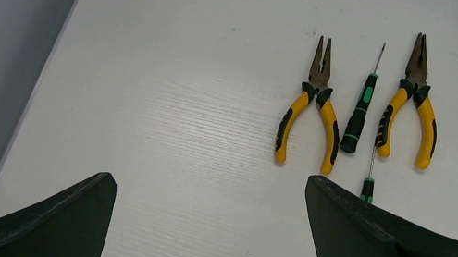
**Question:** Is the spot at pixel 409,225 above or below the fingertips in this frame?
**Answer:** In the frame, the spot at pixel 409,225 is below the fingertips.

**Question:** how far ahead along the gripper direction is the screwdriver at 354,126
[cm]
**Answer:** Close to 17.5 cm.

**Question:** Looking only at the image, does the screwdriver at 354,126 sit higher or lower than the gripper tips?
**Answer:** The screwdriver at 354,126 is higher in the image.

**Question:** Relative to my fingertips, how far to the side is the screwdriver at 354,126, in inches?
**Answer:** It's 5.7 in right.

